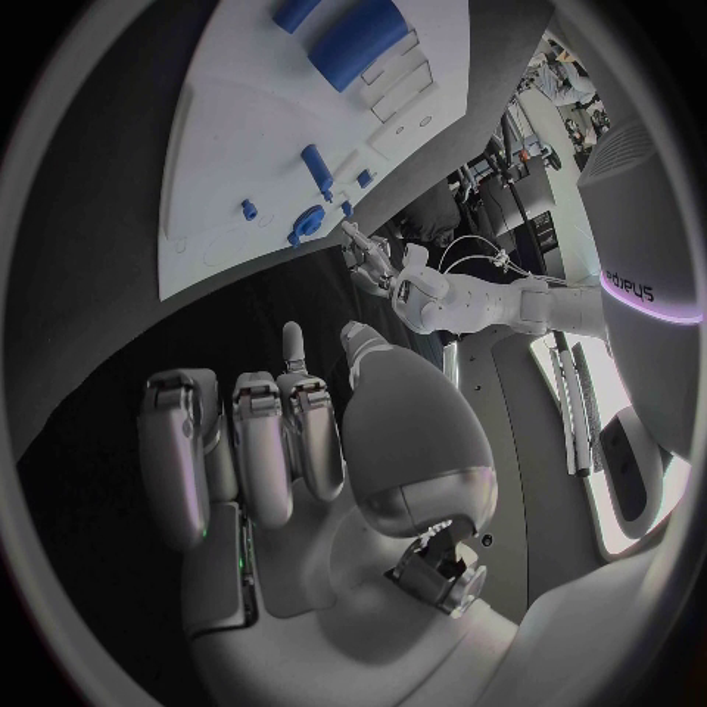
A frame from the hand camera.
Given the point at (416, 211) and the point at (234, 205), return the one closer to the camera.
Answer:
The point at (234, 205).
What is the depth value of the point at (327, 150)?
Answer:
Around 17.0 centimetres.
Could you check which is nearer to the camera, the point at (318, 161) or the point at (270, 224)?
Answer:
Looks like the point at (318, 161).
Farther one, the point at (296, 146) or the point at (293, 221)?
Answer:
That would be the point at (293, 221).
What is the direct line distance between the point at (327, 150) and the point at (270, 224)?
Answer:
Roughly 11.9 centimetres in a straight line.
